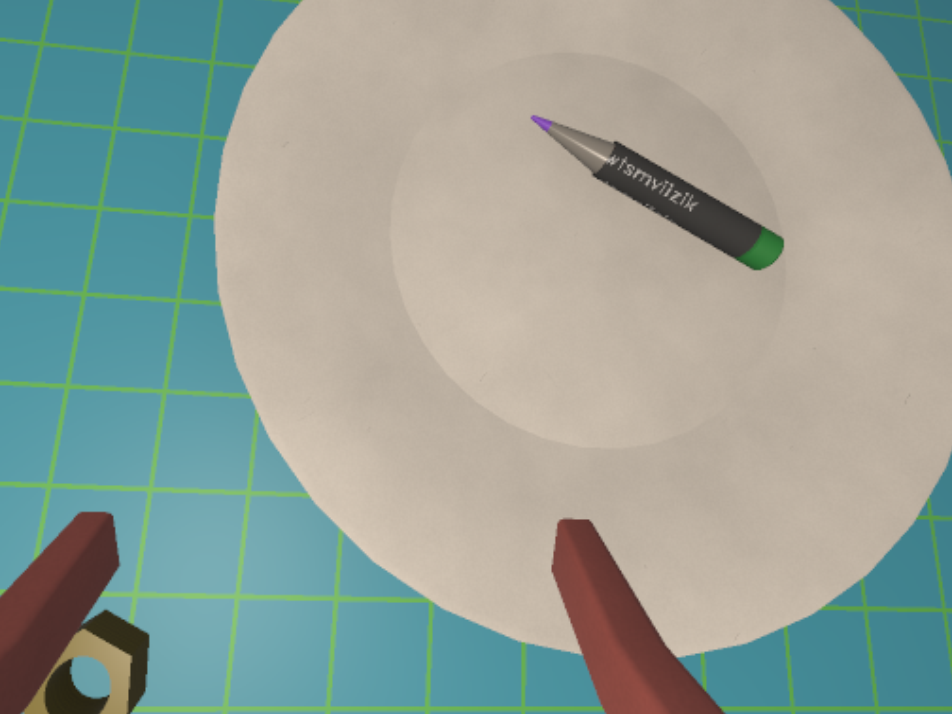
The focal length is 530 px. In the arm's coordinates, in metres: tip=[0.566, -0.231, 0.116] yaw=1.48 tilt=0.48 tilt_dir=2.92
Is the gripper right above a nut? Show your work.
Nut: pixel (82, 711)
Going straight down, the gripper lands at: (340, 512)
Offset right in the image ≈ -0.067 m
Offset up in the image ≈ -0.054 m
Image right, in the arm's axes = (cos(yaw), sin(yaw)) = (cos(1.48), sin(1.48)) = (0.091, 0.996)
Image up, in the arm's axes = (-sin(yaw), cos(yaw)) = (-0.996, 0.091)
Move = offset right · image right + offset up · image up = -0.067 · (0.091, 0.996) + (-0.054) · (-0.996, 0.091) = (0.048, -0.072) m
New position = tip + move = (0.566, -0.231) + (0.048, -0.072) = (0.614, -0.303) m
Distance to move = √(0.048² + (-0.072)²) = 0.087 m
Lined up (within 0.02 m)? 0.087 ≥ 0.02, so no
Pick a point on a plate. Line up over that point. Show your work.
Plate: pixel (573, 308)
Going straight down, the gripper lands at: (340, 512)
Offset right in the image ≈ 0.078 m
Offset up in the image ≈ 0.063 m
Image right, in the arm's axes = (cos(yaw), sin(yaw)) = (cos(1.48), sin(1.48)) = (0.091, 0.996)
Image up, in the arm's axes = (-sin(yaw), cos(yaw)) = (-0.996, 0.091)
Move = offset right · image right + offset up · image up = 0.078 · (0.091, 0.996) + 0.063 · (-0.996, 0.091) = (-0.056, 0.083) m
New position = tip + move = (0.566, -0.231) + (-0.056, 0.083) = (0.510, -0.148) m
Distance to move = √((-0.056)² + 0.083²) = 0.100 m
Lined up before moving (within 0.02 m)? 0.100 ≥ 0.02, so no
